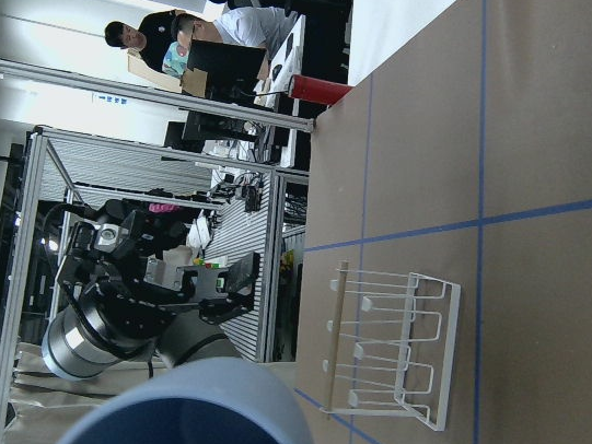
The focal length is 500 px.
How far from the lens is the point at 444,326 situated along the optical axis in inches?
32.97

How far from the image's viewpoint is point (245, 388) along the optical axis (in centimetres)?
16.0

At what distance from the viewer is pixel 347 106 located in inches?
55.23

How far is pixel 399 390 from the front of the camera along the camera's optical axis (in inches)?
35.53

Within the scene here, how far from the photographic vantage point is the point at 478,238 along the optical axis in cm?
78.5

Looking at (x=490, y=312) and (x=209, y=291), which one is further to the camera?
(x=490, y=312)

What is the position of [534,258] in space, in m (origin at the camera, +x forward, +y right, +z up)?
(0.669, 0.310, -0.048)

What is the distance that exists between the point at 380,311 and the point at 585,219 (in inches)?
20.94

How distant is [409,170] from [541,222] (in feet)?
1.240

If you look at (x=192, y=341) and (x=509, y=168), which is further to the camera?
(x=509, y=168)

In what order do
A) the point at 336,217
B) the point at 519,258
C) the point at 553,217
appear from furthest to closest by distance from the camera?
the point at 336,217 → the point at 519,258 → the point at 553,217

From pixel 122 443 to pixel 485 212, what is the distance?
0.704 m

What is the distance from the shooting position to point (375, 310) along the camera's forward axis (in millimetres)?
1074

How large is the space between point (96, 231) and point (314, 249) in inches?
42.27

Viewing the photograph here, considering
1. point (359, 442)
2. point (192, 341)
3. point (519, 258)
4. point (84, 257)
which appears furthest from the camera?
point (359, 442)

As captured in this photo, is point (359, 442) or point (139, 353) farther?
point (359, 442)

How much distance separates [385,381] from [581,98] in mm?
614

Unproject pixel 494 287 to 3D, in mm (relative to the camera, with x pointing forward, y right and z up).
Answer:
(739, 285, -94)

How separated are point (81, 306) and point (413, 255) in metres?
0.633

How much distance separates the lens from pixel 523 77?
729 millimetres

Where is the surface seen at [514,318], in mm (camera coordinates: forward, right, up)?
(692, 294, -130)

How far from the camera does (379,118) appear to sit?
46.67 inches

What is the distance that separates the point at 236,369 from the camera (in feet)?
0.583
